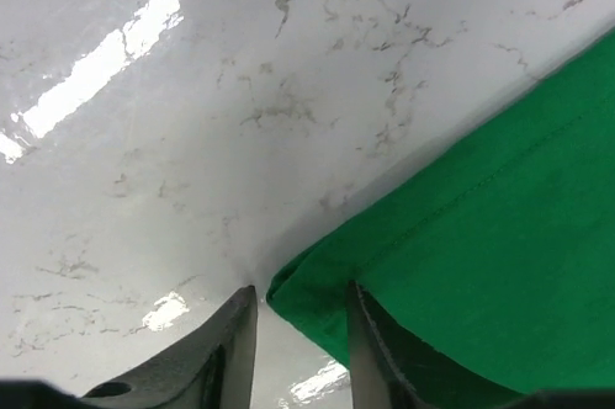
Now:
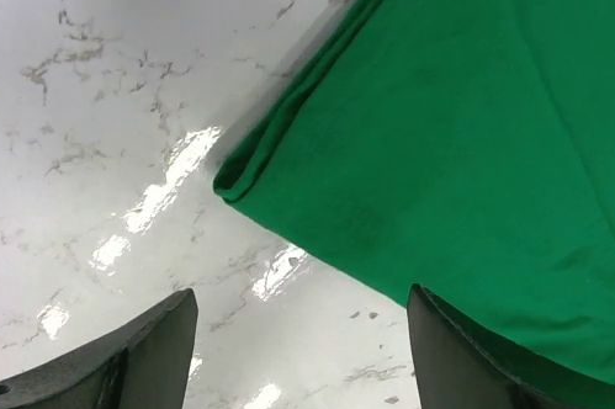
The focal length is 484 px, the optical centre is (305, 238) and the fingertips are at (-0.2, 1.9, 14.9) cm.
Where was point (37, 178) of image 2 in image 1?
[231, 124]
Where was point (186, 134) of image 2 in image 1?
[411, 122]
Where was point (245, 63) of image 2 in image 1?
[508, 54]
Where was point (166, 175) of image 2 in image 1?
[370, 166]
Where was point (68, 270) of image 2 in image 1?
[215, 253]
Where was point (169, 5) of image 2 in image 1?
out of view
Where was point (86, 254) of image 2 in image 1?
[244, 241]
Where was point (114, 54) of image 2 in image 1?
out of view
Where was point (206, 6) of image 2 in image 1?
out of view
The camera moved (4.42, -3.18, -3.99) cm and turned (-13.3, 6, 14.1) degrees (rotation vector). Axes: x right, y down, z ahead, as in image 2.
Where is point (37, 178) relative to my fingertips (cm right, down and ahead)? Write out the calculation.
Match in image 1: (231, 124)
Lens distortion: small
Corrected for the turn = (231, 124) rotated by (13.3, -6, -14.1) degrees = (126, 24)
Disparity in y = 24 - 178 = -154 px
Pixels from centre = 24 - 238 = -214 px
Depth = (focal length × move down - pixels from centre × move ahead) / disparity = (484 × (-3.18) - (-214) × (-3.99)) / (-154) = (-1539.12 - 853.86) / (-154) = -2392.98 / (-154) = 15.5 cm
Right of the camera = (x - centre x) × depth / focal length = (37 - 305) × 15.5 / 484 = -8.6 cm
Down from the camera = (y - centre y) × depth / focal length = (178 - 238) × 15.5 / 484 = -1.9 cm
From the fingertips = (right, down, depth) - fingertips = (-8.6, -1.9, 15.5) - (-0.2, 1.9, 14.9) = (-8.4, -3.8, 0.6) cm
Between the fingers? no
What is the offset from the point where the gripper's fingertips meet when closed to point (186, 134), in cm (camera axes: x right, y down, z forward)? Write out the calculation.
Match in image 1: (411, 122)
Lens distortion: small
Corrected for the turn = (411, 122) rotated by (13.3, -6, -14.1) degrees = (318, -21)
Disparity in y = -21 - 134 = -155 px
Pixels from centre = -21 - 238 = -259 px
Depth = (focal length × move down - pixels from centre × move ahead) / disparity = (484 × (-3.18) - (-259) × (-3.99)) / (-155) = (-1539.12 - 1033.41) / (-155) = -2572.53 / (-155) = 16.6 cm
Right of the camera = (x - centre x) × depth / focal length = (186 - 305) × 16.6 / 484 = -4.1 cm
Down from the camera = (y - centre y) × depth / focal length = (134 - 238) × 16.6 / 484 = -3.6 cm
From the fingertips = (right, down, depth) - fingertips = (-4.1, -3.6, 16.6) - (-0.2, 1.9, 14.9) = (-3.9, -5.5, 1.7) cm
Between the fingers? no
